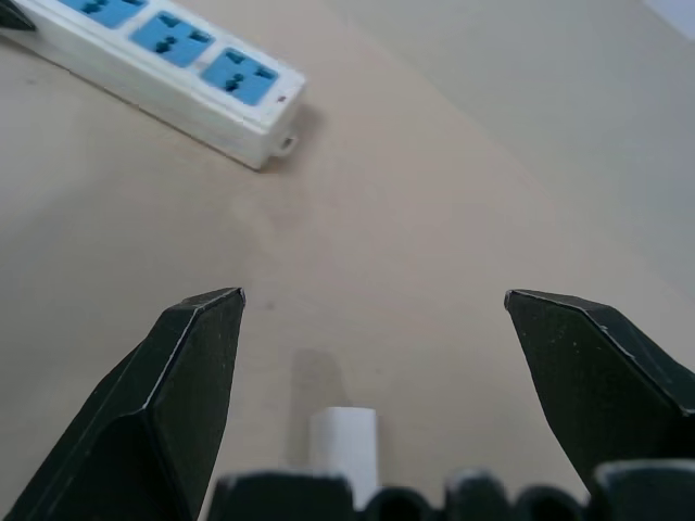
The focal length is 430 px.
<question>For this image, determine the depth of the charger at [344, 435]. Measure in millimeters.</question>
<answer>170 mm</answer>
<question>What's the distance between pixel [256, 181] and the charger at [344, 435] in millimeters?</question>
<answer>145 mm</answer>
<question>Need depth of pixel [521, 319] from the camera. Measure in millimeters.</question>
<answer>95 mm</answer>
